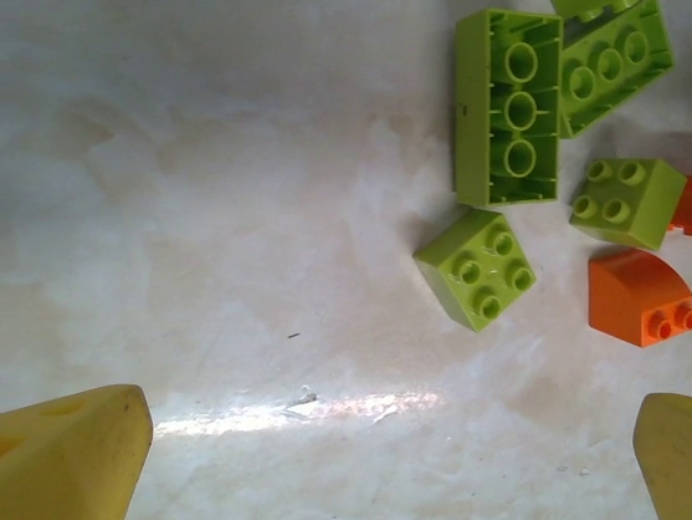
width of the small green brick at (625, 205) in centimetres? 3.6
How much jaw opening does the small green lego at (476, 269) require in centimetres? 3.5
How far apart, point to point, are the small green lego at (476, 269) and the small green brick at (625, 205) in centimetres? 6.7
